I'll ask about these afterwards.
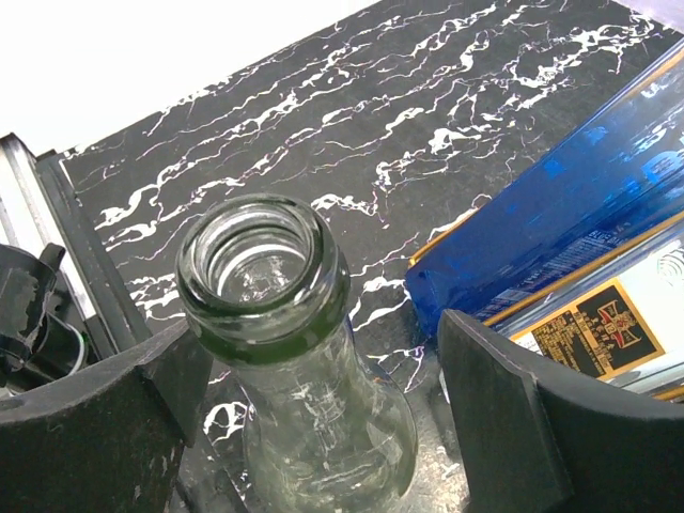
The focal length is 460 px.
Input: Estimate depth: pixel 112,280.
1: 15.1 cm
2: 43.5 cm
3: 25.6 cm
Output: 2
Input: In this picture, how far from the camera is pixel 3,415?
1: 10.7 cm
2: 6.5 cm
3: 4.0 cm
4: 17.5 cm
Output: 2
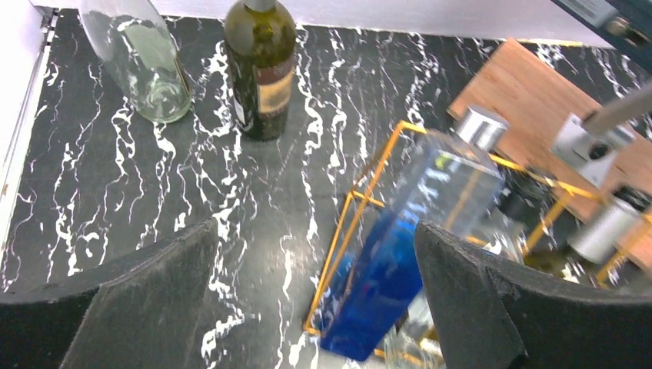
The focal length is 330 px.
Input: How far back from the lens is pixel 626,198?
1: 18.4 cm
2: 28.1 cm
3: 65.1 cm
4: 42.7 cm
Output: 2
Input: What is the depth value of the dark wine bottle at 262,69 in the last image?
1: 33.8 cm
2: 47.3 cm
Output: 1
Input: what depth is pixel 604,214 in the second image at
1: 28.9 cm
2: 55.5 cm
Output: 1
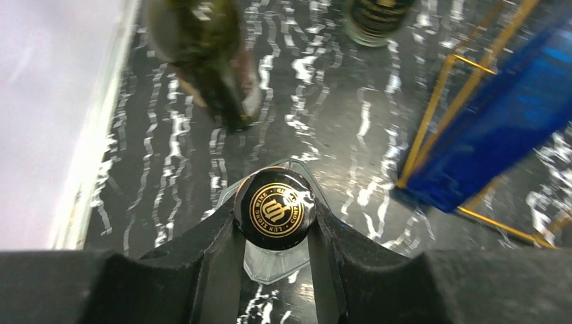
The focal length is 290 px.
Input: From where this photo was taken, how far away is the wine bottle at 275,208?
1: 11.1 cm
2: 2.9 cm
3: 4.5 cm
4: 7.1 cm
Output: 1
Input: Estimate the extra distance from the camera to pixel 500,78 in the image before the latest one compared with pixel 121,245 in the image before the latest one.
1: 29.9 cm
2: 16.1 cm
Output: 2
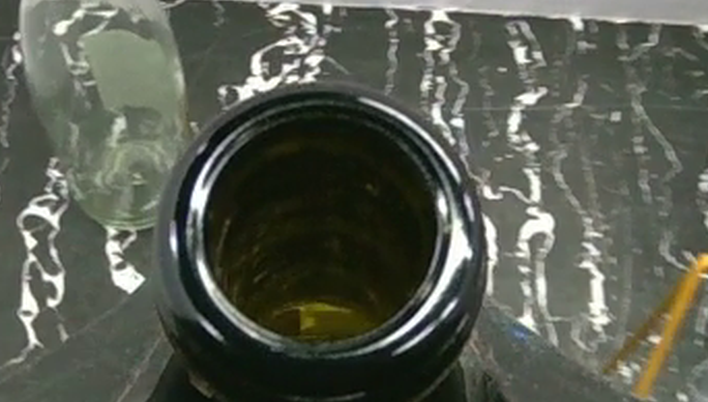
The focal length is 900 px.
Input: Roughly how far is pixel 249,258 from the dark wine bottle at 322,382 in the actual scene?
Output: 3.0 cm
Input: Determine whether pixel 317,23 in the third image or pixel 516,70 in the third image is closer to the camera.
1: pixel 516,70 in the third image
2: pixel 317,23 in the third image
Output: 1
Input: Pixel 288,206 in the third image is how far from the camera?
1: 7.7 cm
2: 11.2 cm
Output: 2
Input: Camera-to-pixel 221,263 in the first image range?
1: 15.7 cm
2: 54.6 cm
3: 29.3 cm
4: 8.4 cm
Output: 4
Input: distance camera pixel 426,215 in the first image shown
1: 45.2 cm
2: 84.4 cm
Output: 1
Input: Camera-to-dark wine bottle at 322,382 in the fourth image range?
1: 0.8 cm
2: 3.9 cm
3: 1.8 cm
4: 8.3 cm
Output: 4
